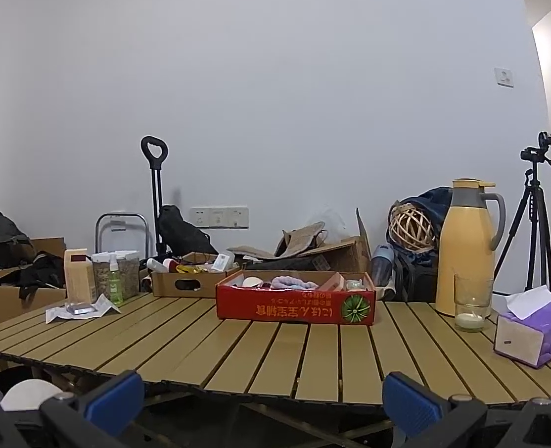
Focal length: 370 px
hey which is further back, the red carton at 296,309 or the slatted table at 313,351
red carton

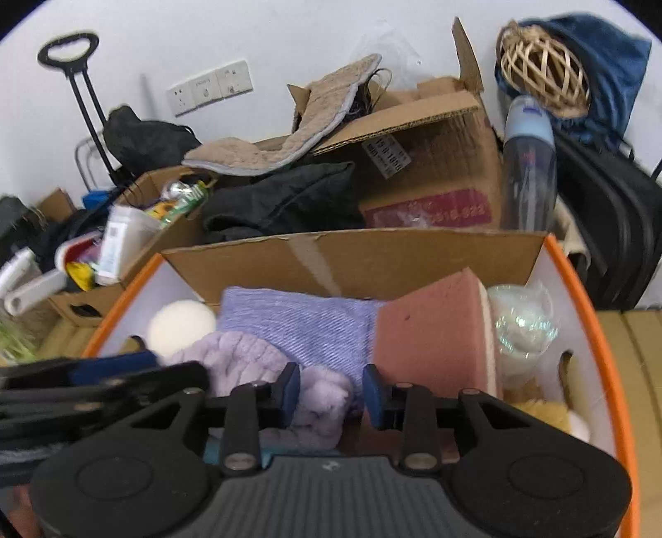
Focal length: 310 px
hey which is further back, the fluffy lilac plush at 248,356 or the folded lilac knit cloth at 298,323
folded lilac knit cloth

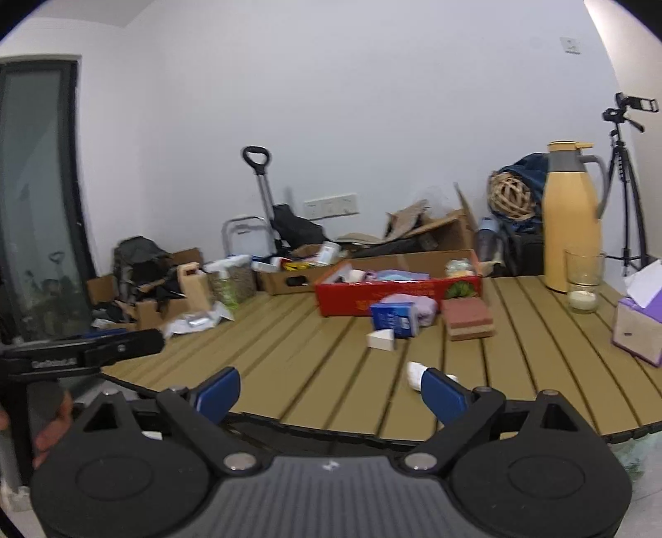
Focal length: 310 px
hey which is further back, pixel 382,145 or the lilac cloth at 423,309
pixel 382,145

